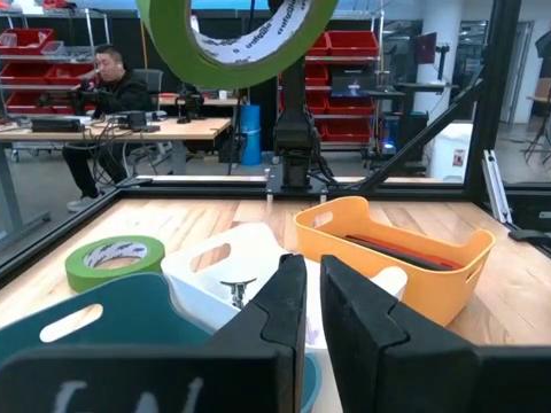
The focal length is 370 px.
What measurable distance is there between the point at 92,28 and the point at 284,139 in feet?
16.023

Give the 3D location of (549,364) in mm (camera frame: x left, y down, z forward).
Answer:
(-26, 15, 35)

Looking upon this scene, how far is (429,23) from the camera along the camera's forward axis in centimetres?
403.1

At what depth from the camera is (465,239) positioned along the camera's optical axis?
58.1 centimetres

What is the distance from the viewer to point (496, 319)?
39.1 cm

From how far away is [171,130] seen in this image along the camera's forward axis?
2127 millimetres

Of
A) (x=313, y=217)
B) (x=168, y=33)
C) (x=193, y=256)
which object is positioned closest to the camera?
(x=168, y=33)

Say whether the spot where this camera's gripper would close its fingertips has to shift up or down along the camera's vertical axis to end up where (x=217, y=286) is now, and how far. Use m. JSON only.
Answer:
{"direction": "down", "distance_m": 0.066}

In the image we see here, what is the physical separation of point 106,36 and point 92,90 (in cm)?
245.6

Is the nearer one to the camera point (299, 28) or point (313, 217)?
point (299, 28)

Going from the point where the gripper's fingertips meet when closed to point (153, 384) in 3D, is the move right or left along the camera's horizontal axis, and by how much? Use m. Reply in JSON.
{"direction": "left", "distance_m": 0.024}

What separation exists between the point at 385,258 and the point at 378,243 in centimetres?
14.8

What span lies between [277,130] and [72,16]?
486.0 cm

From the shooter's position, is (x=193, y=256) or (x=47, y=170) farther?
(x=47, y=170)

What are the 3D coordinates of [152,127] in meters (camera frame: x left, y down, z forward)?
(0.686, -0.436, 2.074)

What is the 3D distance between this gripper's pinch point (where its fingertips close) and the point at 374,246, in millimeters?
388

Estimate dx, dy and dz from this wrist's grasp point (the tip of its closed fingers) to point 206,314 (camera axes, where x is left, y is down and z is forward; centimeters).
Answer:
(6.8, 6.8, 19.3)

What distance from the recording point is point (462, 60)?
4199mm

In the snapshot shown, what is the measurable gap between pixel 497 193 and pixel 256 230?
504 millimetres

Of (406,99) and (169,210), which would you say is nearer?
(169,210)

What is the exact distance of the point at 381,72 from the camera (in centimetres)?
374.1

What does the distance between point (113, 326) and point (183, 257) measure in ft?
0.283

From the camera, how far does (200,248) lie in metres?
0.383

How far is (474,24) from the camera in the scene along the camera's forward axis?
4078 mm

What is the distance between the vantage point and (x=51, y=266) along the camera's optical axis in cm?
51.0

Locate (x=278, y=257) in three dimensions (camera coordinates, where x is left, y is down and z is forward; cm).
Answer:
(-0.3, 5.6, 40.3)

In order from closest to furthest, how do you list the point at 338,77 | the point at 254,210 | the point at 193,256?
the point at 193,256 → the point at 254,210 → the point at 338,77
